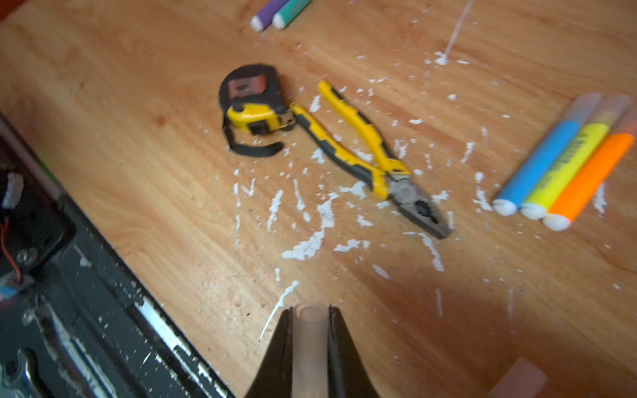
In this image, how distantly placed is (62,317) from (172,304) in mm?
107

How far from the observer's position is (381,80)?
0.24 meters

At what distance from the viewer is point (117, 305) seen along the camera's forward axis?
200 mm

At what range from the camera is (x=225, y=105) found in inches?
8.23

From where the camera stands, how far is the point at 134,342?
0.19 metres

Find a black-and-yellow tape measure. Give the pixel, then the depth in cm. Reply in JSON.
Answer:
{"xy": [253, 110], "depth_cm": 20.5}

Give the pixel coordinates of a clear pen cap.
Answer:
(310, 334)

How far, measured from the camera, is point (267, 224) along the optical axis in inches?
8.05

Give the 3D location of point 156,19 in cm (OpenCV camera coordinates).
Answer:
(-21.0, -22.1, 30.2)

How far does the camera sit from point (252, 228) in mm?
205

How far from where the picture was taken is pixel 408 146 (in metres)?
0.21

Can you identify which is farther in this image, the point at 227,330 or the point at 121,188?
the point at 121,188

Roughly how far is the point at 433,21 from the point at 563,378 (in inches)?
12.52

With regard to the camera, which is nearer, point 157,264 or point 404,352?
point 404,352

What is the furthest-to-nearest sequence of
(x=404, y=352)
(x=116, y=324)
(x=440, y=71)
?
(x=440, y=71), (x=116, y=324), (x=404, y=352)

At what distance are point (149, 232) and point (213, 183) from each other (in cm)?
7.4

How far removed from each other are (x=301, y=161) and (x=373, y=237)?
9.4 centimetres

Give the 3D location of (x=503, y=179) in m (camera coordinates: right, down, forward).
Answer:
(0.168, -0.011, 0.193)

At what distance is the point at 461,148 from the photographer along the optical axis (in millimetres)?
205
